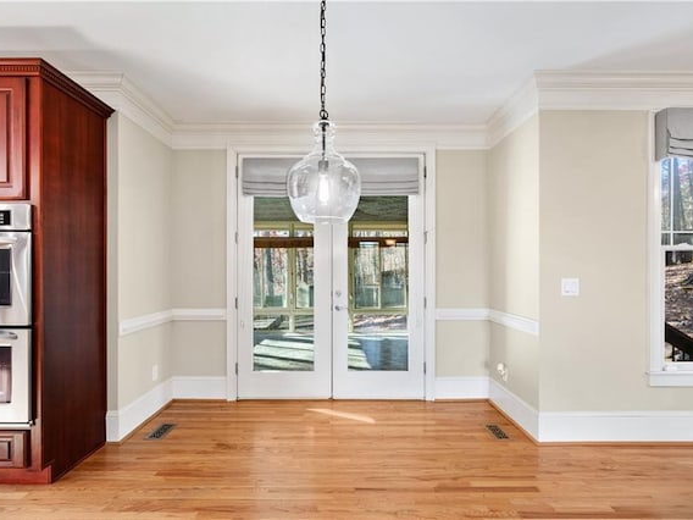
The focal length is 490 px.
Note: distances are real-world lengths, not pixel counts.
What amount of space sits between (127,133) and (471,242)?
121 inches

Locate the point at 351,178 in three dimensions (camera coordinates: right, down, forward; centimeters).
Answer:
(2, -36, 221)

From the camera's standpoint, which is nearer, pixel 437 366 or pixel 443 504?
pixel 443 504

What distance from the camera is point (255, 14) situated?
8.57ft

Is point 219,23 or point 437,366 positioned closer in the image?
point 219,23

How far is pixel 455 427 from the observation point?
3834mm

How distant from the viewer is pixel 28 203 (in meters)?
2.76

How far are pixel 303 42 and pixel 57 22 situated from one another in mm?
1352

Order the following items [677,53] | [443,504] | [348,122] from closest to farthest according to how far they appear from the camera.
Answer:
[443,504] → [677,53] → [348,122]

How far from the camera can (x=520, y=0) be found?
8.27 ft

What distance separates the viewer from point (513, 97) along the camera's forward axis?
151 inches

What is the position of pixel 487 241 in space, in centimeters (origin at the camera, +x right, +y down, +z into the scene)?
(131, -18, 462)

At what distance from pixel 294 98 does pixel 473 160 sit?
5.94ft

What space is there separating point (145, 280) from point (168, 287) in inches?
21.8

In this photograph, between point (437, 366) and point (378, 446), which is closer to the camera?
point (378, 446)

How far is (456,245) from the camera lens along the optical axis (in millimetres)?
4640

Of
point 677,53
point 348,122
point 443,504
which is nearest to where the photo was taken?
point 443,504

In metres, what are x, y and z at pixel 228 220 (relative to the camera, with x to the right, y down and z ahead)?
(-1.10, -0.37, 4.58)

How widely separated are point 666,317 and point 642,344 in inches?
11.3

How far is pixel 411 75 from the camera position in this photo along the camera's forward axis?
3.43 m

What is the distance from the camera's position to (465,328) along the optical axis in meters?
4.65

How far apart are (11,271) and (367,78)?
2.54 meters

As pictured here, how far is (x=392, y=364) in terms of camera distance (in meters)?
4.66
